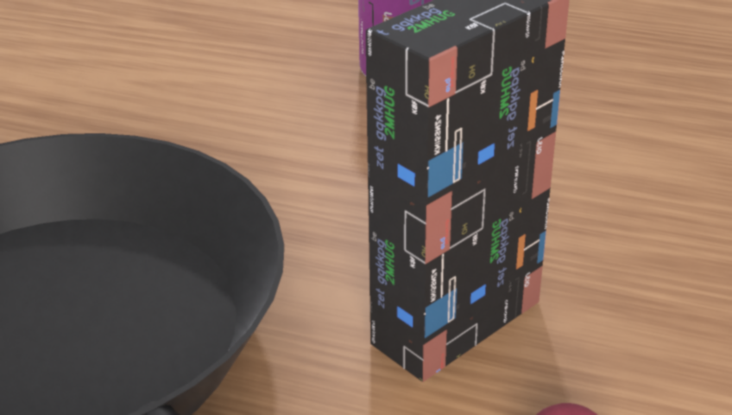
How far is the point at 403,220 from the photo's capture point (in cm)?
48.9

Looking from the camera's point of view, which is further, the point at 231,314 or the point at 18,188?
the point at 18,188

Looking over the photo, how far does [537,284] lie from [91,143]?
10.34 inches

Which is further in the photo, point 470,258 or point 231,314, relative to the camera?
point 231,314

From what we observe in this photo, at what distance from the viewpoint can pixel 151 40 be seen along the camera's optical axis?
2.708 ft

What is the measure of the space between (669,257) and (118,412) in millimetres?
303

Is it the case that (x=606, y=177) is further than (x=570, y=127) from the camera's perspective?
No

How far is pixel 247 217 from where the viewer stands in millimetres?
587

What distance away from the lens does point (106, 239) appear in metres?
0.622

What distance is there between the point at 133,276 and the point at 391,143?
0.194 meters

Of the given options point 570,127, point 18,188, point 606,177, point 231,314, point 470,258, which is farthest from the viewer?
point 570,127

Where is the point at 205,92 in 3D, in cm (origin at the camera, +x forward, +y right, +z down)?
(76.2, -11.0, -7.9)

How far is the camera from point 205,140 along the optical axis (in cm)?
71.2

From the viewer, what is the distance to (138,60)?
2.623ft

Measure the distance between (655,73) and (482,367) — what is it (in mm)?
324

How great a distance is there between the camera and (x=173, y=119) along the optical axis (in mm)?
733

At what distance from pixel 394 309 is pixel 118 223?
0.634 feet

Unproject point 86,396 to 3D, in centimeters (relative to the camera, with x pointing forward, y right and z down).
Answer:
(52.3, -13.1, 8.9)

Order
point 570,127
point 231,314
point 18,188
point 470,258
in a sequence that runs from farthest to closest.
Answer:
point 570,127 > point 18,188 > point 231,314 > point 470,258

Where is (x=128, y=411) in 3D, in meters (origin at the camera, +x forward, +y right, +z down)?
(0.515, -0.110, 0.094)

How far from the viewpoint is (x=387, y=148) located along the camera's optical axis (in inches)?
18.73

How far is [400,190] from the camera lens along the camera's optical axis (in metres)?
0.481

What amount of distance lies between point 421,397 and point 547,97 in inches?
5.96
